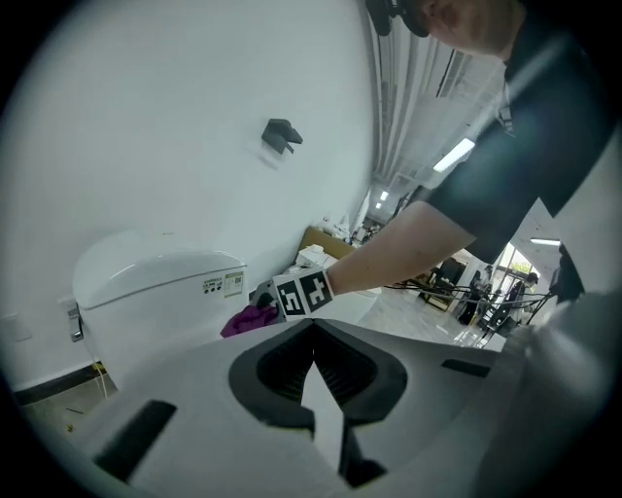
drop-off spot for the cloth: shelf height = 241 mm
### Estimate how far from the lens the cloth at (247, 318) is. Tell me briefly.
About 0.267 metres.

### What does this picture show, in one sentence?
A person in a dark top reaches toward a purple cloth beside a white toilet tank, seen from a camera above a black gripper.

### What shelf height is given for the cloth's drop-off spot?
241 mm

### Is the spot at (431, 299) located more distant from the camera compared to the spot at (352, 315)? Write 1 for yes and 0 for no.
1

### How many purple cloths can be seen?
One

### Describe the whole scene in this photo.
A wide, round view shows a white toilet with its tank against a plain white wall, with black gripper jaws in the foreground. A person in a dark short-sleeved top reaches in from the right, near a purple cloth and a block with black and white markers. Behind them is a large indoor space with ceiling lights and assorted equipment.

